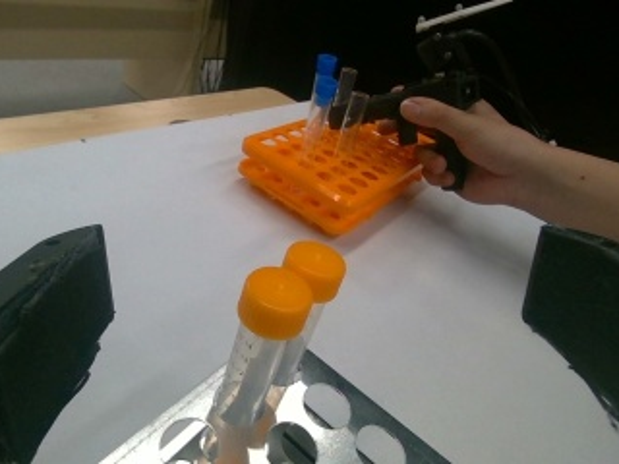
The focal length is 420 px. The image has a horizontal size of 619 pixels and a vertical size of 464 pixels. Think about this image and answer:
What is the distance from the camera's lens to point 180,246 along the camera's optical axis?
1.019 ft

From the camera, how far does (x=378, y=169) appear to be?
0.416 m

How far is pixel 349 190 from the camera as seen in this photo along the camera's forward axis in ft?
1.203

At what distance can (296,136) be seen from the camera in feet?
1.368

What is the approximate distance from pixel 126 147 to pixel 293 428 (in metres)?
0.341

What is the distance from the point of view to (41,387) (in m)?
0.062

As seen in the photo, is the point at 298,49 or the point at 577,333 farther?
the point at 298,49

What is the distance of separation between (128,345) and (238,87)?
4.609 ft

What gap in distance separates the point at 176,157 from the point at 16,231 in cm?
17.3

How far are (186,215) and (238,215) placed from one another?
46 millimetres

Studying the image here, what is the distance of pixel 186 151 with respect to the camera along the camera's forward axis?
0.426 m

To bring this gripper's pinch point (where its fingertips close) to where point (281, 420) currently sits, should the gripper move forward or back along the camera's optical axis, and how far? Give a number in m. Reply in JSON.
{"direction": "forward", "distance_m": 0.035}

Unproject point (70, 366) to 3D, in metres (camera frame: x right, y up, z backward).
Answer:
(-0.042, -0.024, -0.070)

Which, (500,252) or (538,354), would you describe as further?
(500,252)

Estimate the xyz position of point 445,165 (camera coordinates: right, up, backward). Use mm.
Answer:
(129, 64, -412)

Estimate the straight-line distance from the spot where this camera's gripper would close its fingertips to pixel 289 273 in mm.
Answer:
18

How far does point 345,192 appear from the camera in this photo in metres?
0.367

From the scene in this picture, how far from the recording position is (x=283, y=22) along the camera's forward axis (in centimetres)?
140.4

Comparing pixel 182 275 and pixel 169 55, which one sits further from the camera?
pixel 169 55

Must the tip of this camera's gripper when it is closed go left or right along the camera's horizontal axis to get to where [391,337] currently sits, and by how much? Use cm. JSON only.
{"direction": "right", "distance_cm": 5.7}

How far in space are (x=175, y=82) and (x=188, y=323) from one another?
1825 millimetres

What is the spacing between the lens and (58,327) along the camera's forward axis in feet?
0.218

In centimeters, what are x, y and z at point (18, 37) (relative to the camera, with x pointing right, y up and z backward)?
(-92.7, 62.1, -124.1)

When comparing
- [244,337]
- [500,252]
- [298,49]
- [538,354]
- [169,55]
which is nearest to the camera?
[244,337]

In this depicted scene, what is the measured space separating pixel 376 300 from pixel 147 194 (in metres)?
0.209

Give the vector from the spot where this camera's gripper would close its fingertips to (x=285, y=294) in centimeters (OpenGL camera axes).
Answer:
(-0.7, -1.2, -0.7)

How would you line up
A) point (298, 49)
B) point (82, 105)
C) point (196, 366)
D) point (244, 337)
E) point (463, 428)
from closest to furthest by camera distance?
point (244, 337), point (196, 366), point (463, 428), point (298, 49), point (82, 105)
